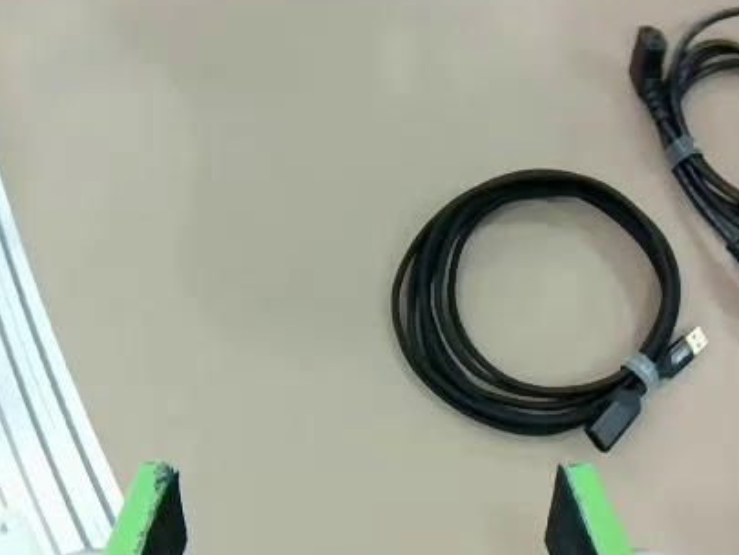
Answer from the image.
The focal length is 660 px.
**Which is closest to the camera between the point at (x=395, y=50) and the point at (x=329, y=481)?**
point at (x=329, y=481)

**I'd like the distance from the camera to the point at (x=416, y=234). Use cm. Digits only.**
36.0

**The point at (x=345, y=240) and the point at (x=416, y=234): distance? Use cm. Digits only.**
4.1

